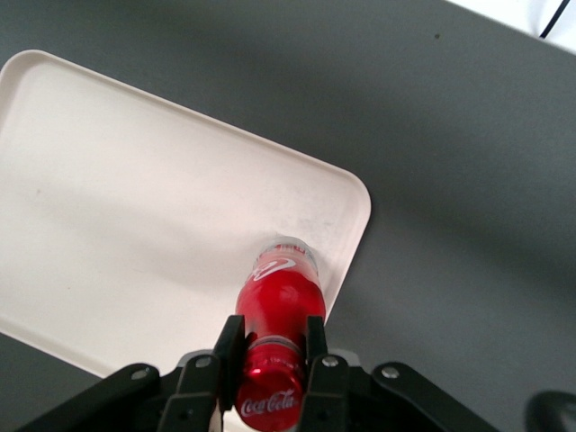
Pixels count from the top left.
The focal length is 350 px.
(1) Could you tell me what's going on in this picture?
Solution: A black gripper has its fingers on either side of a red Coca-Cola bottle, with a pale tray on a dark grey surface beneath.
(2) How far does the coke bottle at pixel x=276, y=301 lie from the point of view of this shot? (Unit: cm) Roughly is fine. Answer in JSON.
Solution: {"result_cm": 16}
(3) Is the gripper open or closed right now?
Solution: Partly open, around an object
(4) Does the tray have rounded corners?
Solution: Yes, its corners are rounded.
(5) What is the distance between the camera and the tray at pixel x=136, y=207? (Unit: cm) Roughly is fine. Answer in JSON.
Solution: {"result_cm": 33}
